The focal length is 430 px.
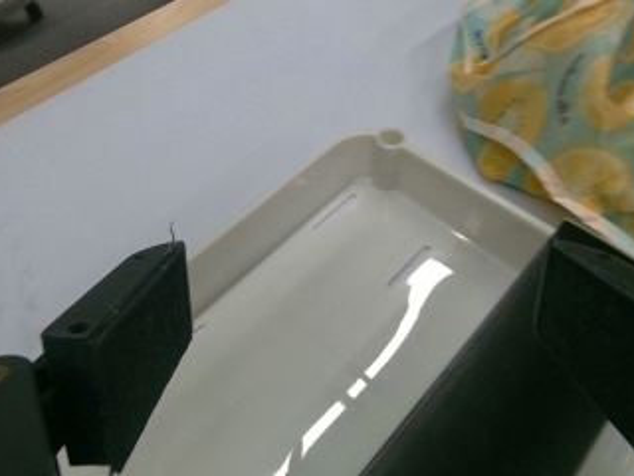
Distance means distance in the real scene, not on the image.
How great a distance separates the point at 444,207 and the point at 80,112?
0.280 m

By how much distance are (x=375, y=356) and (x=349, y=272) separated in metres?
0.048

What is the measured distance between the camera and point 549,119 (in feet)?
0.710

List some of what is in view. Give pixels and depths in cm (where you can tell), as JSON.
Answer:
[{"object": "tray", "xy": [294, 199], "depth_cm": 24.0}, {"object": "cloth", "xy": [611, 98]}, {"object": "black box", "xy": [482, 395]}]

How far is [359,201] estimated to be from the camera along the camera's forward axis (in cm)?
26.3

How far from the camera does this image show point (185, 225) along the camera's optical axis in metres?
0.264

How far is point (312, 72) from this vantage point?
13.28 inches

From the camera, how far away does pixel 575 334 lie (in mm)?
84

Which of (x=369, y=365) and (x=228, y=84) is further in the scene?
(x=228, y=84)

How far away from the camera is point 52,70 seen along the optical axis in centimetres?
38.4

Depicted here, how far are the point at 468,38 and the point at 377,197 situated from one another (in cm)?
12.9

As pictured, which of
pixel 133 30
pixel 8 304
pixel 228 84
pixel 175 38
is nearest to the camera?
pixel 8 304

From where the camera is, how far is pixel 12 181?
293mm

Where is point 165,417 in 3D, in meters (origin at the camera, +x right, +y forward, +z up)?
(-0.072, 0.202, -0.085)

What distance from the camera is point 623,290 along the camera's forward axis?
72 mm

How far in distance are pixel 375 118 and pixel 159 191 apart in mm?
156

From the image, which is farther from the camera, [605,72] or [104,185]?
[104,185]

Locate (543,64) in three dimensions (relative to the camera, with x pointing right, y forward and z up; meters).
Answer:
(0.118, 0.223, 0.091)
